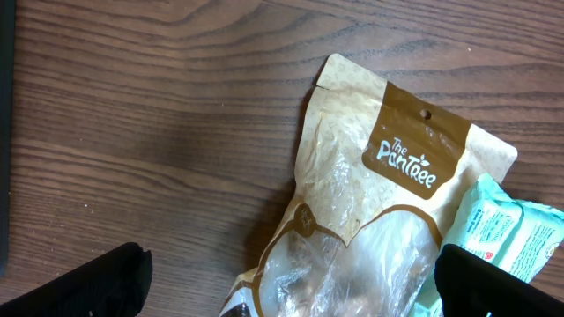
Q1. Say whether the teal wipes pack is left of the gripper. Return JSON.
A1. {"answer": false}

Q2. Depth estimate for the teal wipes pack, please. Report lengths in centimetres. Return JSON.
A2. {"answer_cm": 18.0}

